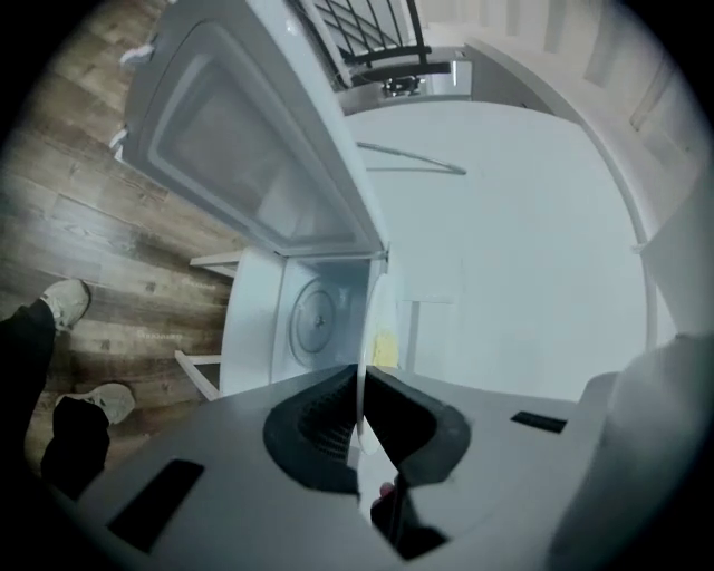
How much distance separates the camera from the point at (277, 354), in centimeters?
Approx. 34.3 cm.
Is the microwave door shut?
No, the microwave door is open.
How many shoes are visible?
Two shoes.
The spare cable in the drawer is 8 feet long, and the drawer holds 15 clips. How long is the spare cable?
The spare cable is 8 feet long.
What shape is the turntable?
The turntable is round.
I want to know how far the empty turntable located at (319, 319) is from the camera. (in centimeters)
Approx. 43.9 cm.
